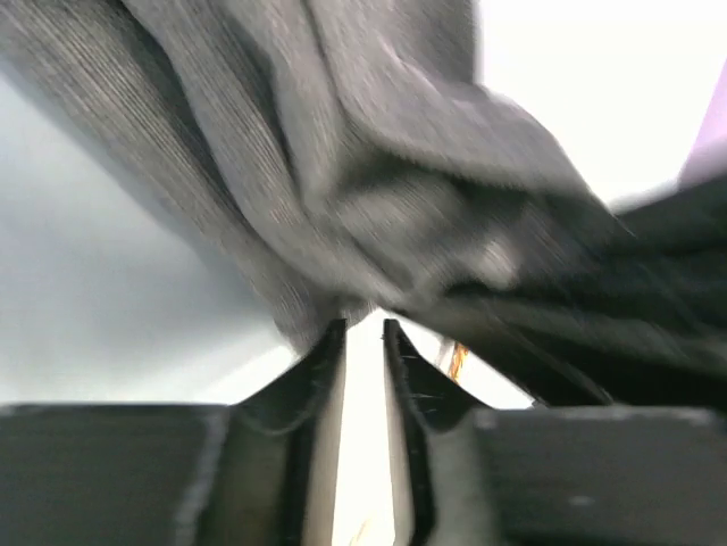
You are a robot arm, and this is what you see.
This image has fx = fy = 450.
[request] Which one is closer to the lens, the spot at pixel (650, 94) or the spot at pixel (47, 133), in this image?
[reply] The spot at pixel (47, 133).
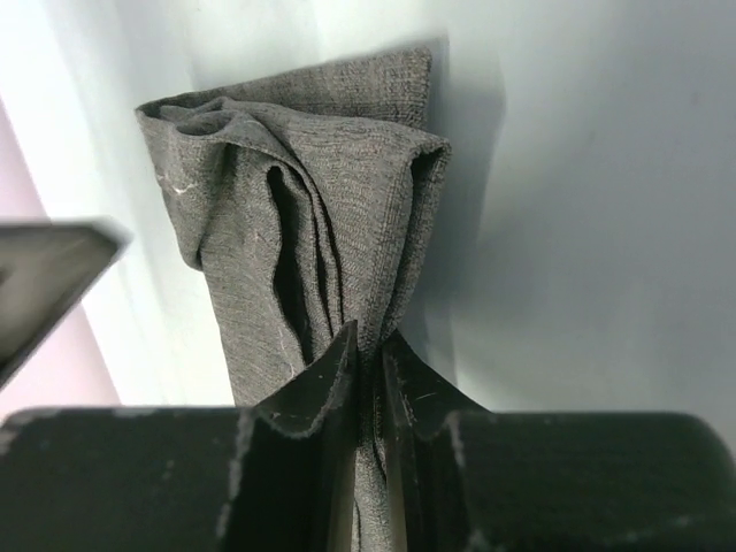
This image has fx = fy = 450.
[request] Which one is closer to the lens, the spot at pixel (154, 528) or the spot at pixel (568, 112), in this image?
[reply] The spot at pixel (154, 528).
